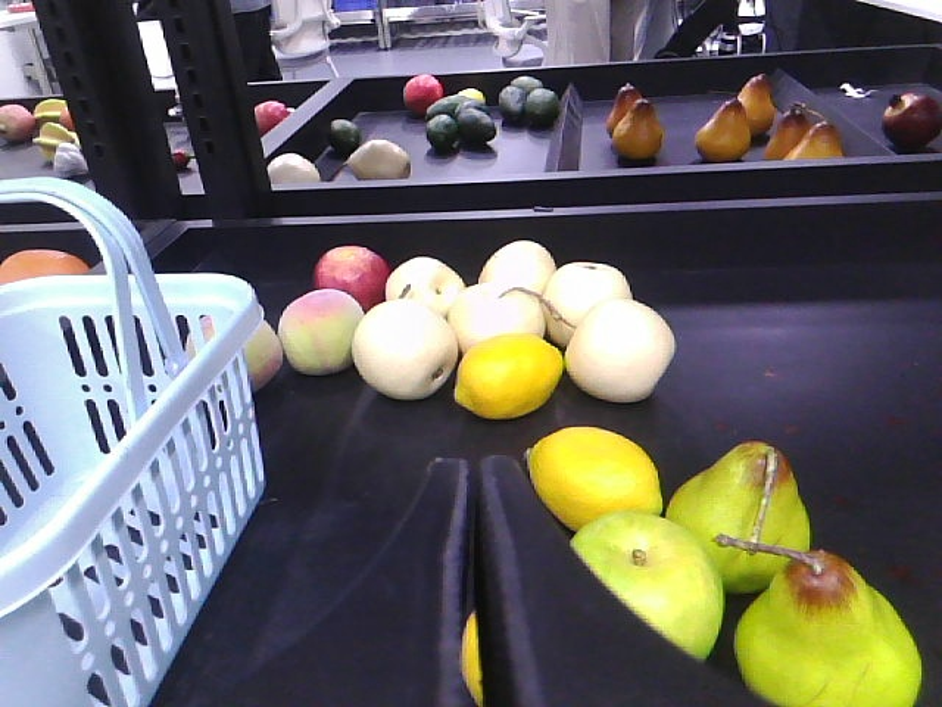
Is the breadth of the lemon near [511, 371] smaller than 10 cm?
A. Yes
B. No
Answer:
A
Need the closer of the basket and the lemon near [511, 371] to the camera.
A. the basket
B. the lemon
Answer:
A
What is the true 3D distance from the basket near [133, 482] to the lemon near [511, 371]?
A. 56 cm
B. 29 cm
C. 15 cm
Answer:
B
